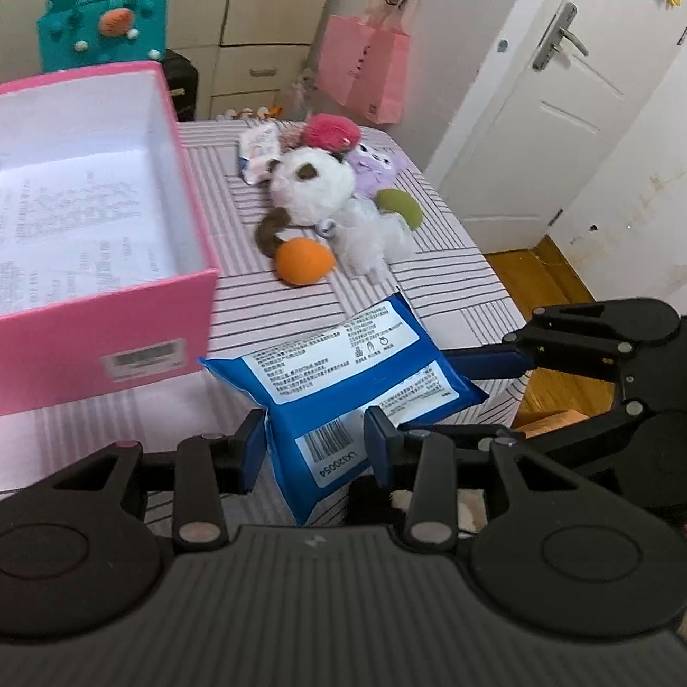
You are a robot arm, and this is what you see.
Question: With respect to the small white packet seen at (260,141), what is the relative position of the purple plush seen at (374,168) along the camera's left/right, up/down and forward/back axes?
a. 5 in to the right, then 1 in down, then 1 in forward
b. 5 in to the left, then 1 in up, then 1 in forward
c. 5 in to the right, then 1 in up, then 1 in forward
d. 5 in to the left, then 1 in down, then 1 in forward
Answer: a. 5 in to the right, then 1 in down, then 1 in forward

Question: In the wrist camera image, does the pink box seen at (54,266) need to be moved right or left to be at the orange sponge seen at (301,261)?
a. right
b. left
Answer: a. right

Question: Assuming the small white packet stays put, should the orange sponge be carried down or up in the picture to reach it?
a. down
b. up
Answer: b. up

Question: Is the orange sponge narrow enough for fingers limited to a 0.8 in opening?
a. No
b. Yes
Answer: a. No

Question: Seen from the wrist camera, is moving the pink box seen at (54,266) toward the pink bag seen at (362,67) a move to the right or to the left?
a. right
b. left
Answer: a. right

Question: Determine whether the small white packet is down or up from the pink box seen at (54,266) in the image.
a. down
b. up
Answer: b. up

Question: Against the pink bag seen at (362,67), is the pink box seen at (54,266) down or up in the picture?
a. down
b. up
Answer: a. down

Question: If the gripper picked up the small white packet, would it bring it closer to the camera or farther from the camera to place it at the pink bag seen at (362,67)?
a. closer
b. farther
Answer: b. farther

